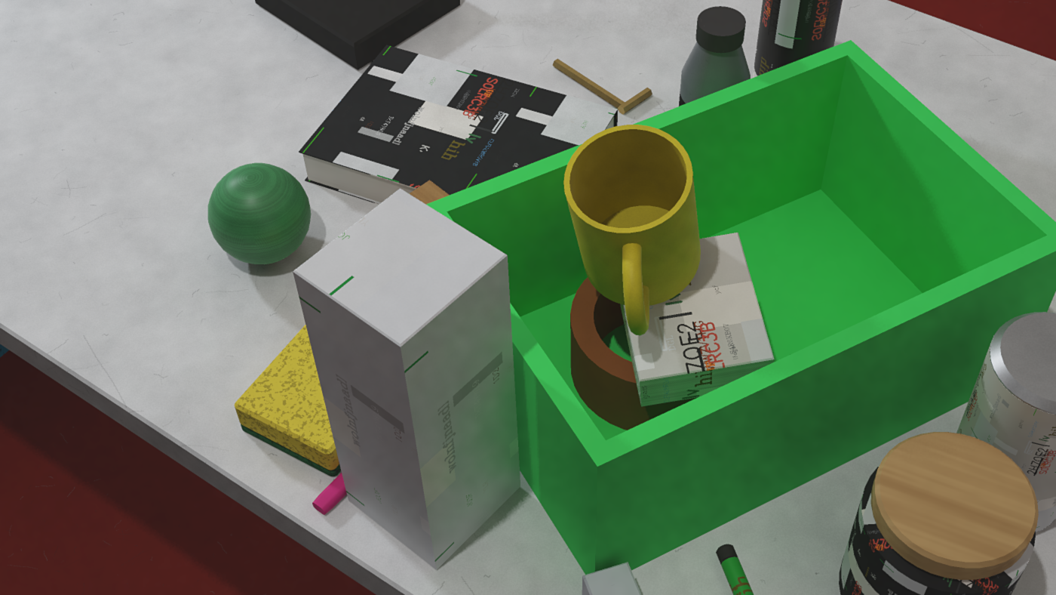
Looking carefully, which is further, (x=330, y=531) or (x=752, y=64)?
(x=752, y=64)

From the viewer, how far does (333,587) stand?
138.9 cm

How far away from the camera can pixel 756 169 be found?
85.4 centimetres

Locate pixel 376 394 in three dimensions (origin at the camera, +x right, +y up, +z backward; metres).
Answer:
(-0.072, -0.046, -0.627)

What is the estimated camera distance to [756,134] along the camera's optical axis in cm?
82.8

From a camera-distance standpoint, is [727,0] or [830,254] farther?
[727,0]

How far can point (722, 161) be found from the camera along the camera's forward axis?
0.830 m

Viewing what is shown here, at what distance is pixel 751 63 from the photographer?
1.001 meters

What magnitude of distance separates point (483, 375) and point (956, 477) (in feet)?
0.774

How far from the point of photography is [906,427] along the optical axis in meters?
0.770

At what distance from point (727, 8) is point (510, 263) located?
211mm

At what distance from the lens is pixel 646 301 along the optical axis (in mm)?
712

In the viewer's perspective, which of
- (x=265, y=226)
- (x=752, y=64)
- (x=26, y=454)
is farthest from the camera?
(x=26, y=454)

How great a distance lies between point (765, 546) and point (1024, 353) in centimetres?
17.6

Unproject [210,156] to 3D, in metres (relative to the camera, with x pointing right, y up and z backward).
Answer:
(-0.230, 0.102, -0.949)

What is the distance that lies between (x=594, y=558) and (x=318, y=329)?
0.193 m

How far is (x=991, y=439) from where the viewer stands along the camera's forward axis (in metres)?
0.679
